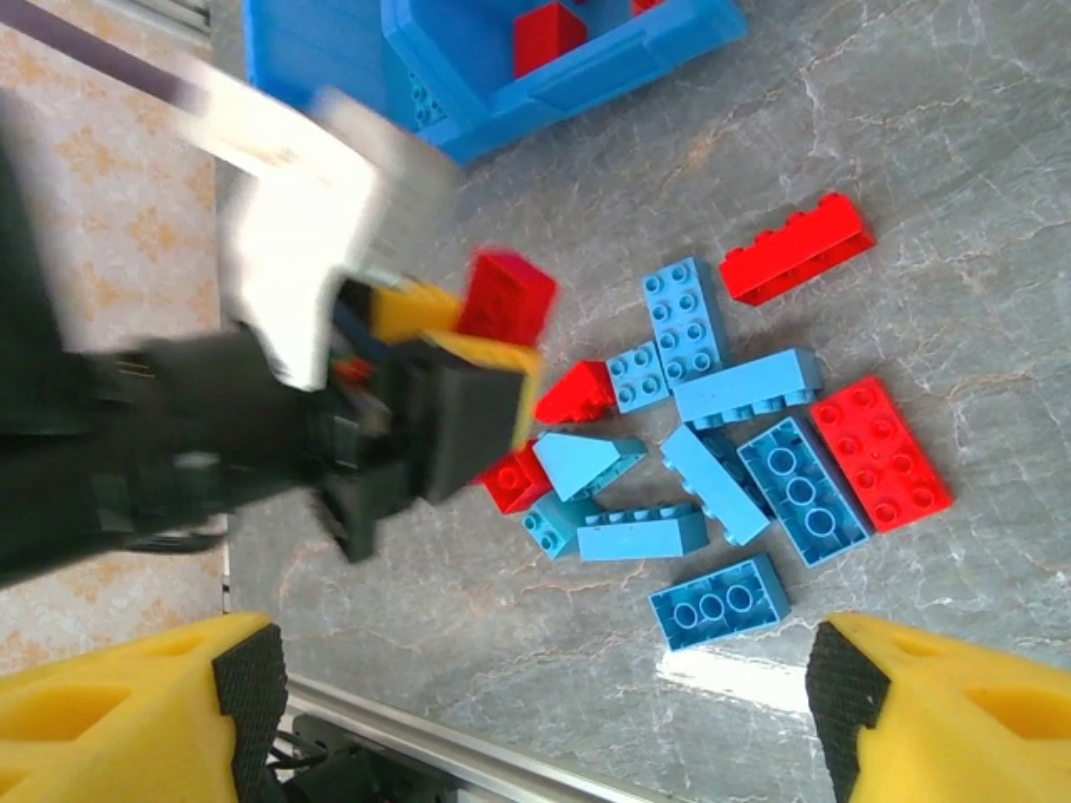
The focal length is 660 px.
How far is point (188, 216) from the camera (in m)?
0.747
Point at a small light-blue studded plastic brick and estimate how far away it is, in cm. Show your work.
Pixel: (800, 484)
Endpoints: (768, 430), (843, 551)
Size in the image = √((843 - 768)² + (551 - 430)²) = 142 px
Actual size ≈ 6.4 cm
Distance = focal length · actual size / size in the image = 660 · 6.4 / 142 = 29.7 cm
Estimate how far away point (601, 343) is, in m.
0.395
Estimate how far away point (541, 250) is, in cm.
42.4
